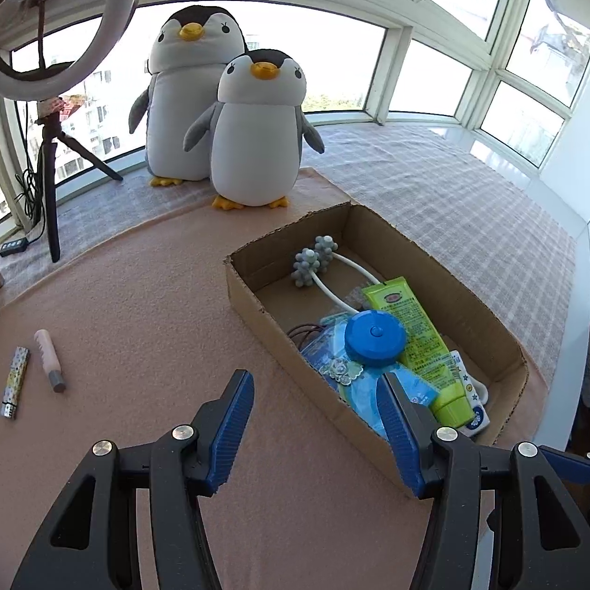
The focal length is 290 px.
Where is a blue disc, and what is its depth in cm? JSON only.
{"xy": [374, 336], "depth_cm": 22.0}
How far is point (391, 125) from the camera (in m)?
0.759
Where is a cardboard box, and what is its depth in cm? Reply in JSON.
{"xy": [481, 345], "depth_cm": 26.4}
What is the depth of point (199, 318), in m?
0.265
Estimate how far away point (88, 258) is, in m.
0.280
